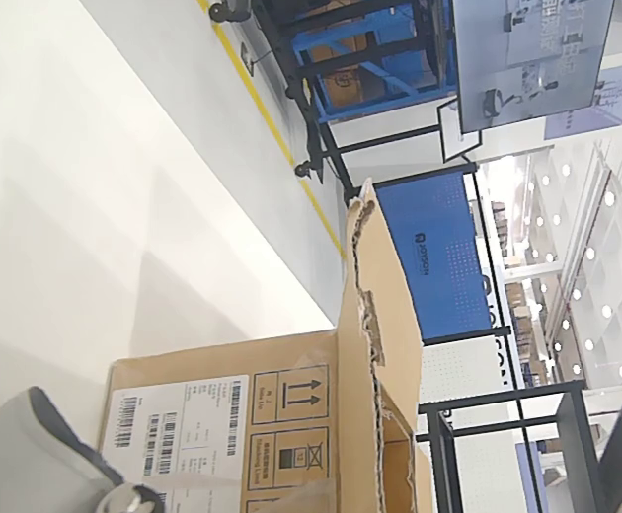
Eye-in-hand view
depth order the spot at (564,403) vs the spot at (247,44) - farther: spot at (247,44)
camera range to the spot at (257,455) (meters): 0.25
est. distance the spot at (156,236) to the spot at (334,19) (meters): 2.63
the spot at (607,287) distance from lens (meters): 5.18
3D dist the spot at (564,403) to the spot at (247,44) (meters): 2.35
